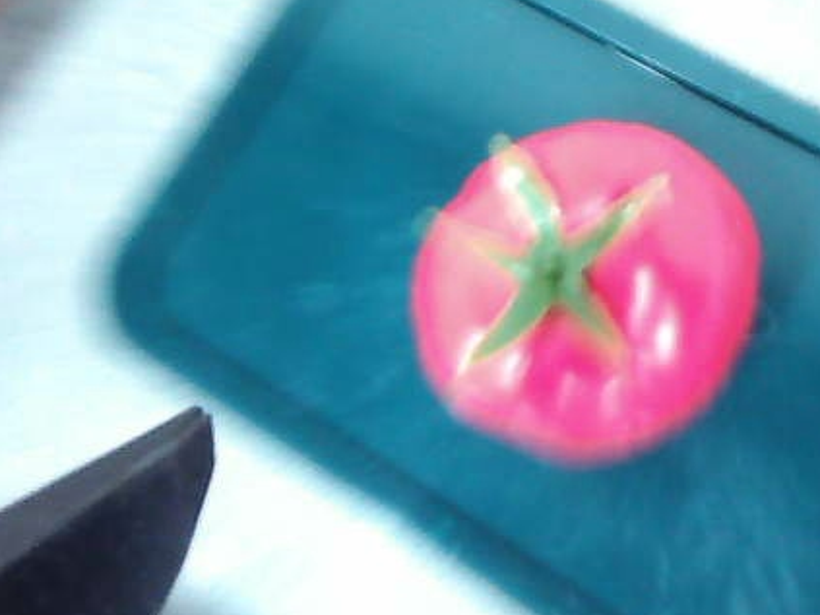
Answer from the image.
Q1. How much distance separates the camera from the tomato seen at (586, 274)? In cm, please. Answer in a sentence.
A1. Relative to the camera, the tomato seen at (586, 274) sits at a depth of 18.3 centimeters.

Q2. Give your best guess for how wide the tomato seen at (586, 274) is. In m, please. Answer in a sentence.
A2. To grasp the tomato seen at (586, 274), the gripper must open about 0.074 meters.

